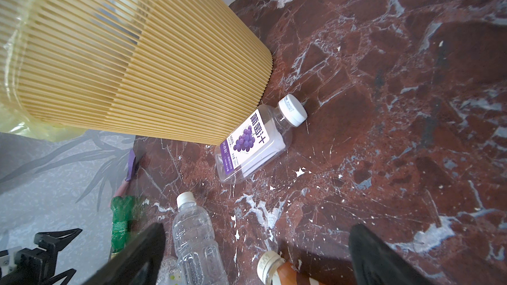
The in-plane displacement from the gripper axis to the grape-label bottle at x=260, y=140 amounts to 1.1 cm to the right and 5.1 cm down.
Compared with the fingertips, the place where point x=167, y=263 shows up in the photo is lower.
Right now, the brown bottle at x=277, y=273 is 15.9 cm from the gripper tips.
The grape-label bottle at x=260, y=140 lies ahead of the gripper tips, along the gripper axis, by 16.2 cm.
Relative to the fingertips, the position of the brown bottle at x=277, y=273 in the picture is lower.
